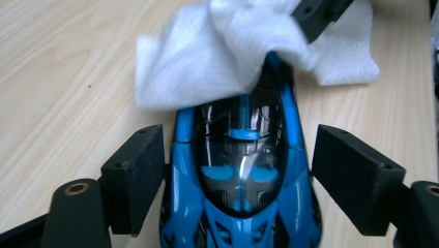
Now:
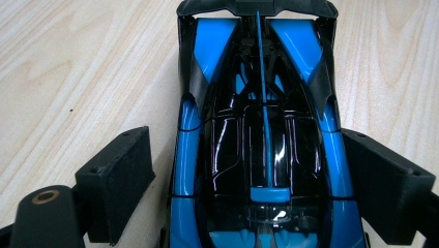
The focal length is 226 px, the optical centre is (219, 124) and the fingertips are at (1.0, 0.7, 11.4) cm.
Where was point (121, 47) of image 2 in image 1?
[132, 41]
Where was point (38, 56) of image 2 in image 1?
[62, 44]
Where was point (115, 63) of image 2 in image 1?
[126, 53]
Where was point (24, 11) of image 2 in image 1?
[50, 9]
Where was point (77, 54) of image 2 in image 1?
[94, 45]
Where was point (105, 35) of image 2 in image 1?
[118, 32]
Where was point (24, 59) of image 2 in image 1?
[50, 46]
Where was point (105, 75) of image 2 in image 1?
[117, 62]
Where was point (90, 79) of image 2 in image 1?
[105, 64]
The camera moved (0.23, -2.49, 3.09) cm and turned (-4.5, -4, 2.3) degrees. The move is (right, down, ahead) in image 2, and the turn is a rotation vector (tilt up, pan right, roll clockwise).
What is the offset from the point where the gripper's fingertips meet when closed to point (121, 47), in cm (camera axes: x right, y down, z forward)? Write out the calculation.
Match in image 1: (132, 41)
Lens distortion: small
Corrected for the turn = (132, 41) rotated by (4.5, 4, -2.3) degrees = (144, 26)
Shift in x = 144 − 121 = 23 px
Pixels from centre = 144 − 219 = -75 px
Depth = (focal length × move right − pixels from centre × move ahead) ÷ shift = (226 × 0.23 − (-75) × 3.09) ÷ 23 = (51.98 − (-231.75)) ÷ 23 = 283.73 ÷ 23 = 12.3 cm
Right of the camera = (x − centre x) × depth ÷ focal length = (121 − 219) × 12.3 ÷ 226 = -5.3 cm
Down from the camera = (y − centre y) × depth ÷ focal length = (47 − 124) × 12.3 ÷ 226 = -4.2 cm
Offset = (right, down, depth) − fingertips = (-5.3, -4.2, 12.3) − (1.0, 0.7, 11.4) = (-6.3, -4.9, 0.9) cm
Would closing now pinch that exact spot? no
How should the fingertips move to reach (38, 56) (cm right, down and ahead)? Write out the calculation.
Match in image 1: (62, 44)
Lens distortion: small
Corrected for the turn = (62, 44) rotated by (4.5, 4, -2.3) degrees = (77, 34)
Shift in x = 77 − 38 = 39 px
Pixels from centre = 77 − 219 = -142 px
Depth = (focal length × move right − pixels from centre × move ahead) ÷ shift = (226 × 0.23 − (-142) × 3.09) ÷ 39 = (51.98 − (-438.78)) ÷ 39 = 490.76 ÷ 39 = 12.6 cm
Right of the camera = (x − centre x) × depth ÷ focal length = (38 − 219) × 12.6 ÷ 226 = -10.1 cm
Down from the camera = (y − centre y) × depth ÷ focal length = (56 − 124) × 12.6 ÷ 226 = -3.8 cm
Offset = (right, down, depth) − fingertips = (-10.1, -3.8, 12.6) − (1.0, 0.7, 11.4) = (-11.1, -4.5, 1.2) cm
Would closing now pinch that exact spot? no
